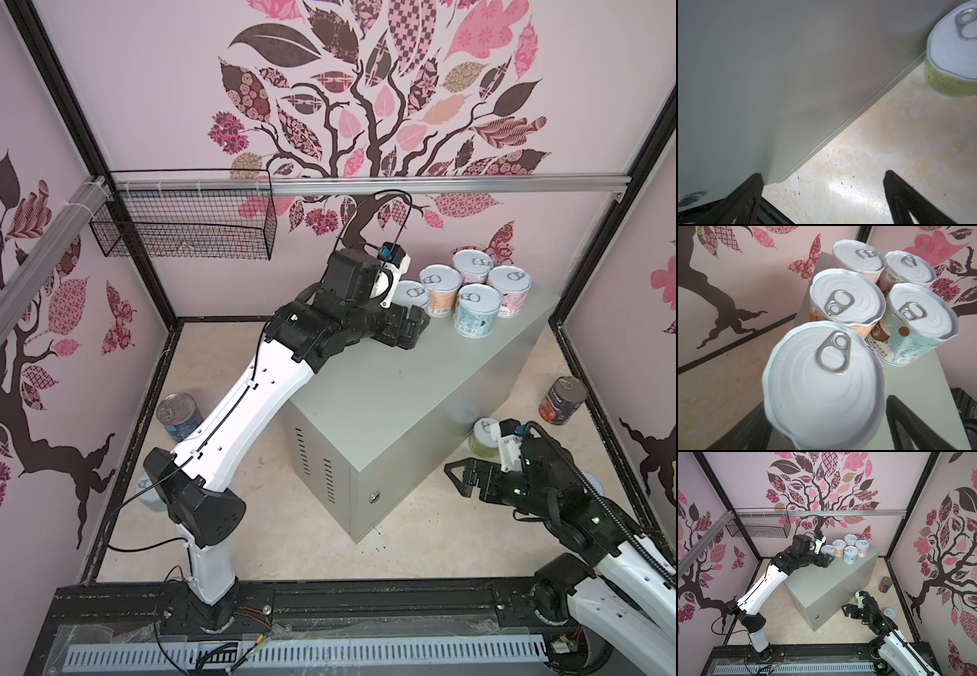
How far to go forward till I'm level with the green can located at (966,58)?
~5.8 cm.

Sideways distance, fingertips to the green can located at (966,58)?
13.3 cm to the right.

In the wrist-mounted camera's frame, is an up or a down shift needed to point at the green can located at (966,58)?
Up.

